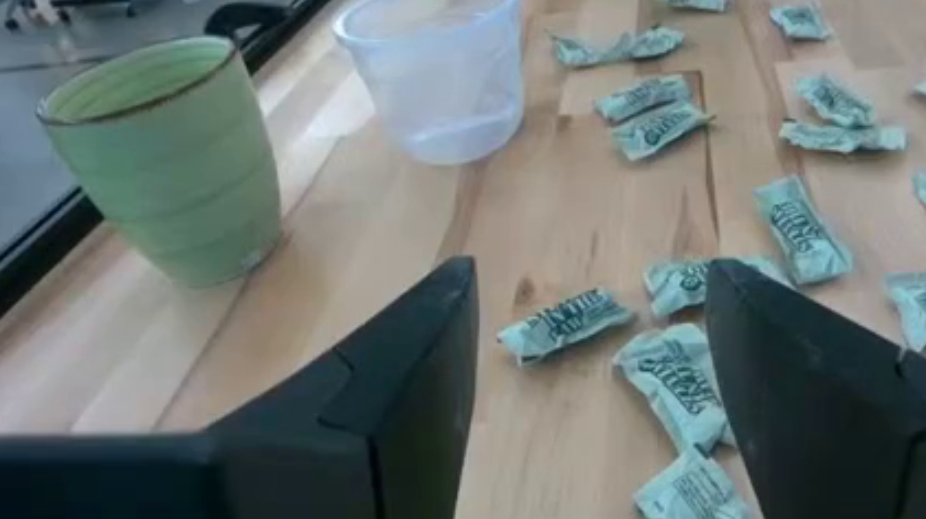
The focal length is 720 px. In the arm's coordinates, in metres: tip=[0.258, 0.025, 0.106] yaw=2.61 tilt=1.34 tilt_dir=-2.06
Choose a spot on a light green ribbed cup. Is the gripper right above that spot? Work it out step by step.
Light green ribbed cup: pixel (155, 124)
Where the gripper would land: below the image
Offset right in the image ~ -0.159 m
Offset up in the image ~ 0.149 m
Image right, in the arm's axes = (cos(yaw), sin(yaw)) = (cos(2.61), sin(2.61)) = (-0.862, 0.507)
Image up, in the arm's axes = (-sin(yaw), cos(yaw)) = (-0.507, -0.862)
Move = offset right * image right + offset up * image up = -0.159 * (-0.862, 0.507) + 0.149 * (-0.507, -0.862) = (0.062, -0.209) m
Target = tip + move = (0.258, 0.025) + (0.062, -0.209) = (0.320, -0.184) m
Length of the move = sqrt(0.062**2 + (-0.209)**2) = 0.218 m
Lined up (within 0.02 m)? 0.218 >= 0.02, so no
